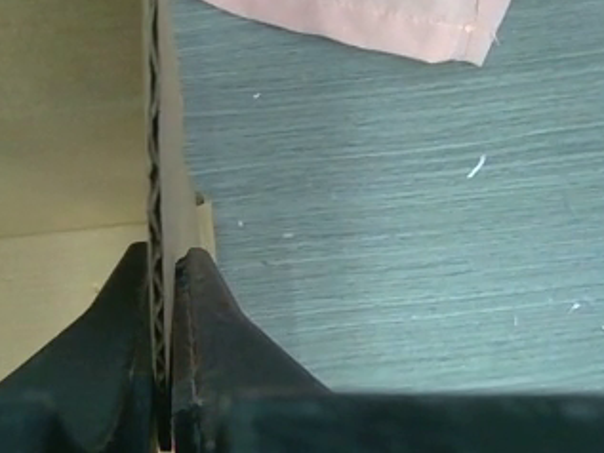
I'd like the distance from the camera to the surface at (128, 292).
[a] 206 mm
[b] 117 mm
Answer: b
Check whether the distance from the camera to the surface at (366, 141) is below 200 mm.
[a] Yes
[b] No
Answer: b
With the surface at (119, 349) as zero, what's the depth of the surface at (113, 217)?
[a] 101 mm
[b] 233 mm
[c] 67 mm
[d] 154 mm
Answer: b
